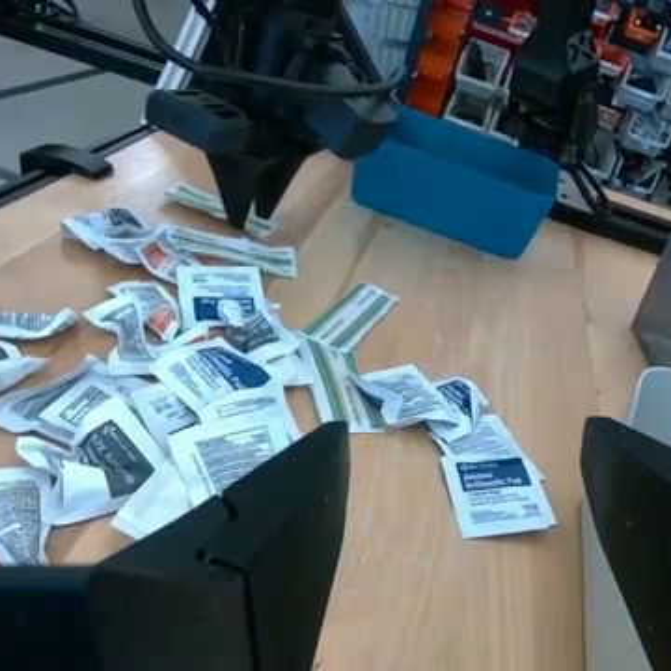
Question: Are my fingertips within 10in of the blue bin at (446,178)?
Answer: No.

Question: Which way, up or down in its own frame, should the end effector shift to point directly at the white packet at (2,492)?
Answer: Down.

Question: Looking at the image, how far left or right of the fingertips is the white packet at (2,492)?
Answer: Left 17.3cm.

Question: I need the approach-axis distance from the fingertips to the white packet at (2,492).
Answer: Roughly 10.6cm.

